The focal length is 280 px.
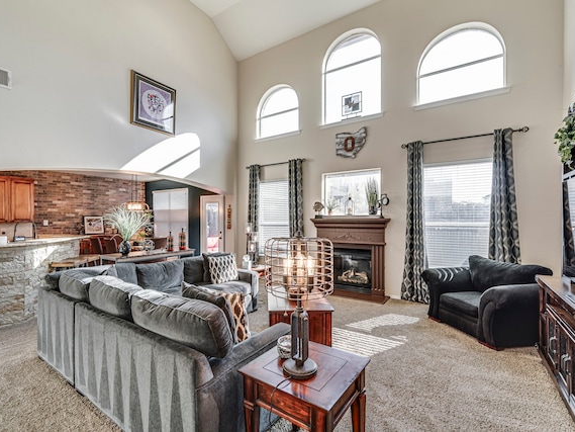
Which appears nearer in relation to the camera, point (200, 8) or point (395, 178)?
point (395, 178)

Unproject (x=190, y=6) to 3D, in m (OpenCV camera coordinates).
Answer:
(-1.97, -4.23, 5.67)

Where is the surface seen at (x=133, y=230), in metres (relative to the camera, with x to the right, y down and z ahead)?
(-2.70, 0.25, 4.88)

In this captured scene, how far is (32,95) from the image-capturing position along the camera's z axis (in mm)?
3598

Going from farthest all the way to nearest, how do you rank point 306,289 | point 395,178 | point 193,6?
1. point 193,6
2. point 395,178
3. point 306,289

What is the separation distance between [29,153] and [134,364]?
358 cm

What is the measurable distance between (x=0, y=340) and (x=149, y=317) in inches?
115

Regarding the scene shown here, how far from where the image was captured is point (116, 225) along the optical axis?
4923 mm

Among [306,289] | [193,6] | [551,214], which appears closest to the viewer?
[306,289]

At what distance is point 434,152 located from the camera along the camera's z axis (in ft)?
14.9

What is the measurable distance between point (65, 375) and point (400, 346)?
307 centimetres

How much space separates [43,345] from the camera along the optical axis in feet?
8.25

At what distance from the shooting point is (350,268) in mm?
5214

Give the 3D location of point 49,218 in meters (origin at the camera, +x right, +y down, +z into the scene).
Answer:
(-6.26, 0.05, 7.23)

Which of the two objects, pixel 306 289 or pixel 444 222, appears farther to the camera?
pixel 444 222

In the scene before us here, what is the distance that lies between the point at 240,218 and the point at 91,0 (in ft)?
15.1

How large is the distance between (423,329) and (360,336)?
833 millimetres

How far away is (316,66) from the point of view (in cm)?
567

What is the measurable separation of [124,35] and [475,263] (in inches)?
249

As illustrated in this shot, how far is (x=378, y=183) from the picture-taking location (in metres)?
5.04

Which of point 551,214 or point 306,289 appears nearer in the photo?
point 306,289

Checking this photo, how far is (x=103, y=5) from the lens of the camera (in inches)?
170

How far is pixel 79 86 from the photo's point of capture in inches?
159
